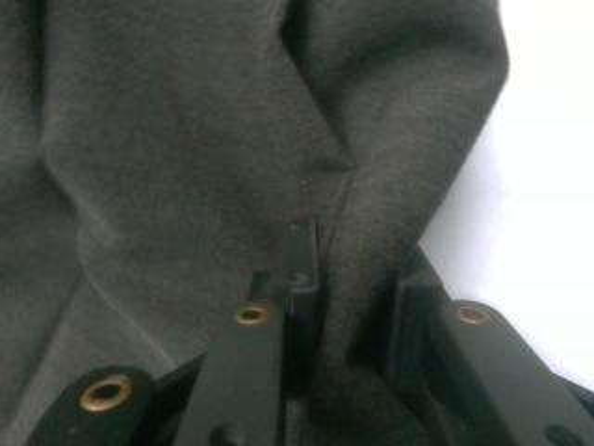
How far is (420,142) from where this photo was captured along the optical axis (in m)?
0.084

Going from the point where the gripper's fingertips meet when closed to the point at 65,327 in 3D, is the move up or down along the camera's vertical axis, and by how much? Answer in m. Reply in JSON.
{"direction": "down", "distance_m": 0.029}

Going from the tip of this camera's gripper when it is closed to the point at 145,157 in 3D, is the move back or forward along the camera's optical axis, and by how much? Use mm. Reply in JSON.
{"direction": "forward", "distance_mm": 24}

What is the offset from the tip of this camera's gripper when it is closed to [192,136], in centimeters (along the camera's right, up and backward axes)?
(-4.5, 3.5, -2.2)

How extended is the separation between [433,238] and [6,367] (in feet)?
0.476

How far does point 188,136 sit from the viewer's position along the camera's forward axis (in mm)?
134

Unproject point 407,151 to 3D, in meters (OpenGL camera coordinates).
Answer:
(0.023, 0.015, -0.085)

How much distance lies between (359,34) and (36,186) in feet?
0.415

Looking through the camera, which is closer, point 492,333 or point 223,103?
point 492,333

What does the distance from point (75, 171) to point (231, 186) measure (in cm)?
5.5

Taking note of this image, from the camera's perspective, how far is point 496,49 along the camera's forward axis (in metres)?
0.085

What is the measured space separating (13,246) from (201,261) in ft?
0.249

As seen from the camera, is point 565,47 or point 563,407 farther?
point 565,47

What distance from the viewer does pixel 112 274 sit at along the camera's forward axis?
132 mm

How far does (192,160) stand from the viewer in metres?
0.134

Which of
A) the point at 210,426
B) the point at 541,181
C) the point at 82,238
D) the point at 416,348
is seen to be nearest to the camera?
the point at 210,426

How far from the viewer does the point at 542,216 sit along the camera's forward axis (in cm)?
11.8

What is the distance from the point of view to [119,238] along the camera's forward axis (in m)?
0.133

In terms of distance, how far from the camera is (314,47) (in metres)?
0.106

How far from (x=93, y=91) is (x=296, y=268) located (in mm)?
100

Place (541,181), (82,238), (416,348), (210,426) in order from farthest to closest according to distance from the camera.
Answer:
(82,238), (541,181), (416,348), (210,426)

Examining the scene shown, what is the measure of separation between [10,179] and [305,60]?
0.370 ft

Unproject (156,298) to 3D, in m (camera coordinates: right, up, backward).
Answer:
(-0.044, -0.024, -0.128)

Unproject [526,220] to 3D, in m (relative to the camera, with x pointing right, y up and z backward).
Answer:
(0.069, 0.001, -0.119)

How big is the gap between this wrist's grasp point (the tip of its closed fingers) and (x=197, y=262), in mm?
47

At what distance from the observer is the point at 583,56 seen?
12.0 cm

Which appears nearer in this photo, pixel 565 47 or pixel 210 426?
pixel 210 426
